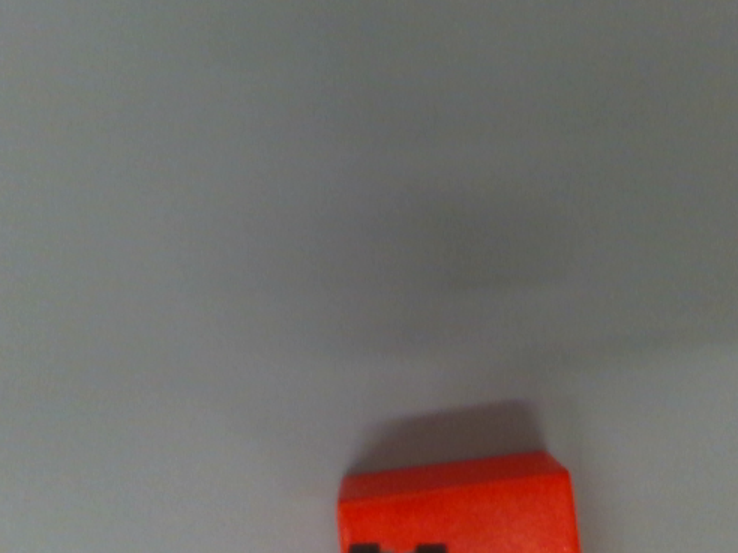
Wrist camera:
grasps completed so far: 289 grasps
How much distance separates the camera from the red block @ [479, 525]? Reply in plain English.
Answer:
17.4 centimetres or so.
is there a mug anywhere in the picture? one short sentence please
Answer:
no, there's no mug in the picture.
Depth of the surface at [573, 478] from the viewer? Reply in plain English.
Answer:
About 19.4 centimetres from the camera.
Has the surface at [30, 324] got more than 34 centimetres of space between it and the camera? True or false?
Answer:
false
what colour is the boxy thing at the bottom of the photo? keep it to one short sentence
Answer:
the boxy thing is bright red.
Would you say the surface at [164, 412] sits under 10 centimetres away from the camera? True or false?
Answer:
false
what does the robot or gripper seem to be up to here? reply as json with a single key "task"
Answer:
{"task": "reaching for or handling a block"}
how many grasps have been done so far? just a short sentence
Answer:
289 grasps have been completed so far.
